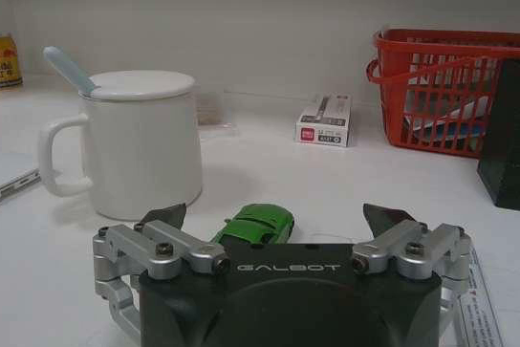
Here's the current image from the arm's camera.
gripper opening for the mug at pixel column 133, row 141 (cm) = 10.9
